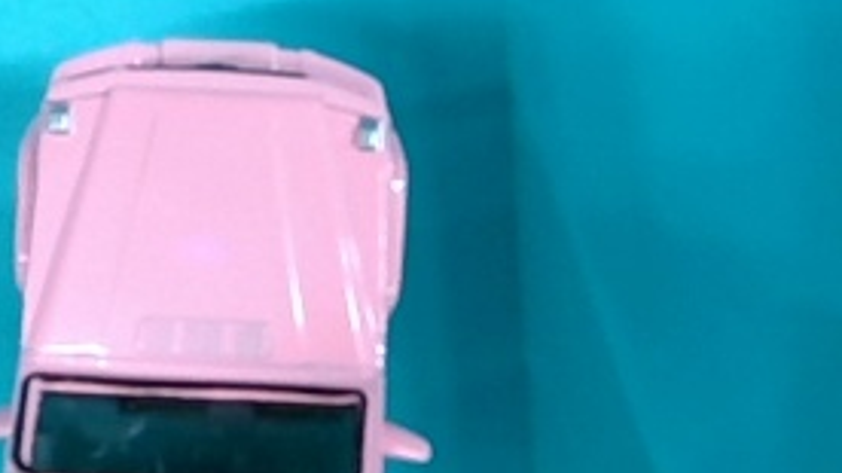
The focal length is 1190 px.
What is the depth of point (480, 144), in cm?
22.6
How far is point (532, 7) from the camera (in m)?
0.209
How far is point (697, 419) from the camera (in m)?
0.201
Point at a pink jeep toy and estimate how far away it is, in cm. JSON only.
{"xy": [212, 187], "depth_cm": 15.0}
